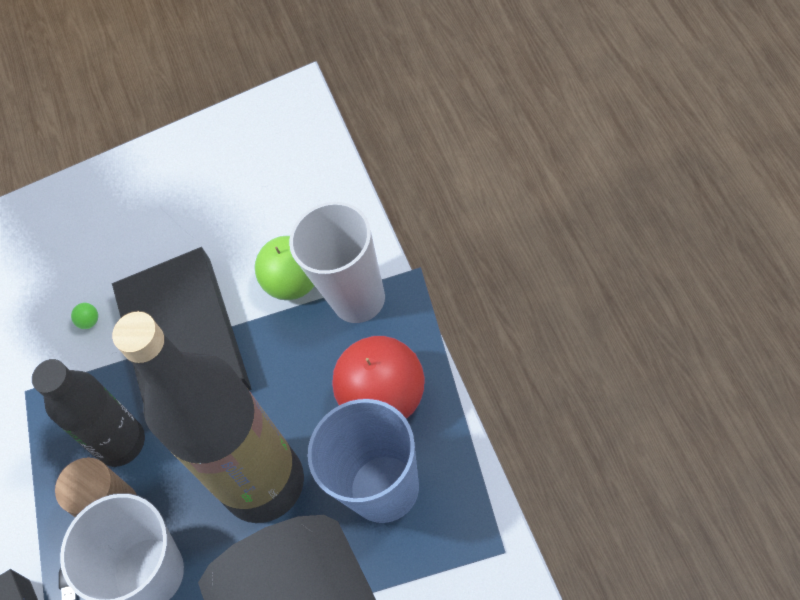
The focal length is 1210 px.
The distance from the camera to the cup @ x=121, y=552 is 1052 mm.
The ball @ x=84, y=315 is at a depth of 1159 mm.
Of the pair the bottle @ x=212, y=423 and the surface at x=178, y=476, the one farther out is the surface at x=178, y=476.
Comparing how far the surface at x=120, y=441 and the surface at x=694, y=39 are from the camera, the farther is the surface at x=694, y=39.
